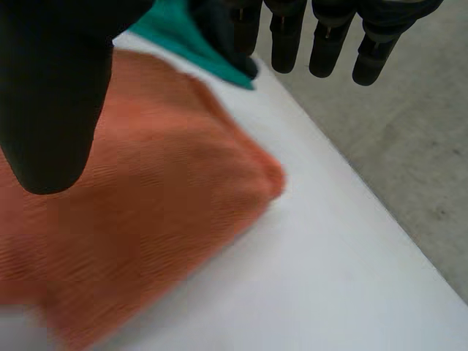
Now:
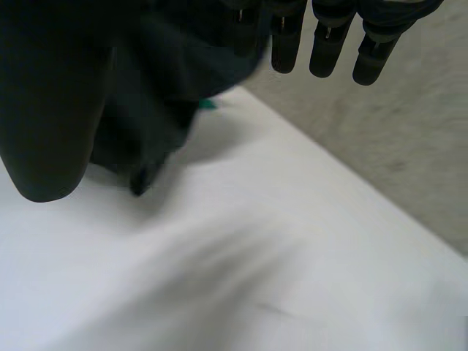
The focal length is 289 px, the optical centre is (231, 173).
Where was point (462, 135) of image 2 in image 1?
out of view
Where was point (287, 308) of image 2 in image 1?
out of view
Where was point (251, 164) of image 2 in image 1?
[287, 174]
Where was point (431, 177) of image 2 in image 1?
out of view
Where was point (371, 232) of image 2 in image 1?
[407, 287]
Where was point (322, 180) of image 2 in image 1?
[358, 210]
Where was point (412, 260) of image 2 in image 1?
[450, 335]
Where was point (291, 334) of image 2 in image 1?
out of view
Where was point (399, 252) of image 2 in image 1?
[437, 321]
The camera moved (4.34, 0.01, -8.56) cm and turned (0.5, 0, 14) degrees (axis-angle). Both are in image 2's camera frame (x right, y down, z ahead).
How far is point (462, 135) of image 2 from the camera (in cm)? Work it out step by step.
Match in image 1: out of view, so can't triangulate
Estimated depth: about 56.1 cm
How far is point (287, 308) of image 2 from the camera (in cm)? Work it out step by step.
Match in image 1: out of view, so can't triangulate
Estimated depth: about 28.5 cm
